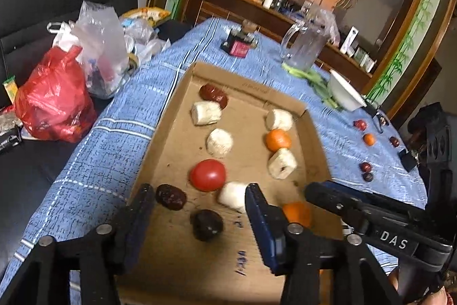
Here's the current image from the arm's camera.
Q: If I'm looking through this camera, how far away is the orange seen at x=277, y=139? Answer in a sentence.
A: Seen from the camera, the orange seen at x=277, y=139 lies at a depth of 10.0 in.
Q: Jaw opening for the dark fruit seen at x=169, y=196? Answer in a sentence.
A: The breadth of the dark fruit seen at x=169, y=196 is about 1.0 in.
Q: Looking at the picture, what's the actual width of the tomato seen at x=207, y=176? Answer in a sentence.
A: A gripper closing on the tomato seen at x=207, y=176 needs an opening of about 1.3 in.
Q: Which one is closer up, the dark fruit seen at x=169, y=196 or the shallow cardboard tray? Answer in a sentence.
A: Comparing the dark fruit seen at x=169, y=196 and the shallow cardboard tray, the smaller distance from the camera belongs to the shallow cardboard tray.
